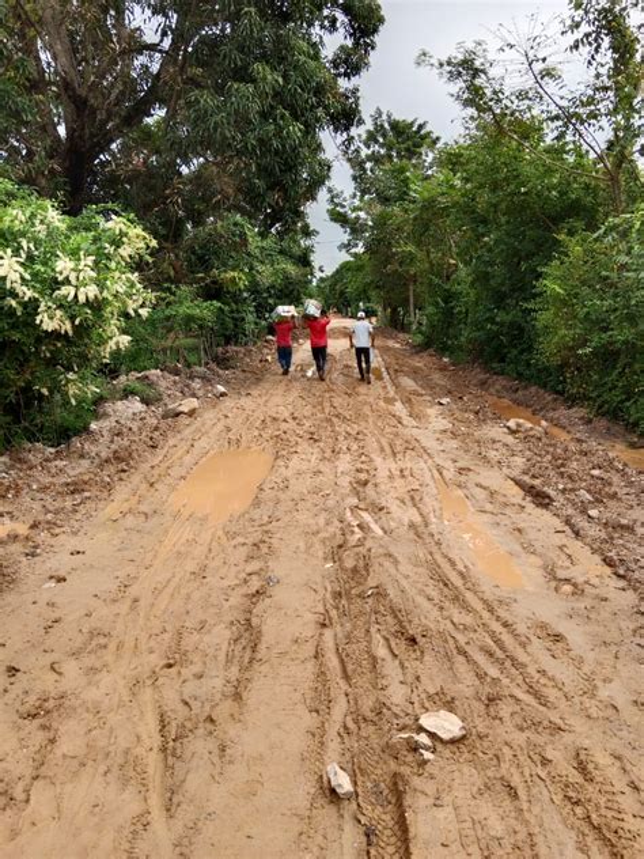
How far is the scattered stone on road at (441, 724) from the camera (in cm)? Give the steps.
Edge pixels: (422, 713), (463, 737)
Physical span: about 23.0 cm
Span in the image = sqrt((463 - 422)^2 + (737 - 713)^2) = 48 px
Focal length: about 600 px
Depth = focal length * physical span / span in the image = 600 * 23.0 / 48 = 287.5 cm
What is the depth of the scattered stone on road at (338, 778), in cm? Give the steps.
Edge pixels: (330, 763), (348, 799)
Physical span: about 17.3 cm
Span in the image = sqrt((348 - 330)^2 + (799 - 763)^2) = 40 px
Depth = focal length * physical span / span in the image = 600 * 17.3 / 40 = 259.5 cm
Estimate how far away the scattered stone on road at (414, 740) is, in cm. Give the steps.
Edge pixels: (395, 736), (433, 749)
Physical span: about 19.1 cm
Span in the image = sqrt((433 - 395)^2 + (749 - 736)^2) = 40 px
Depth = focal length * physical span / span in the image = 600 * 19.1 / 40 = 286.5 cm
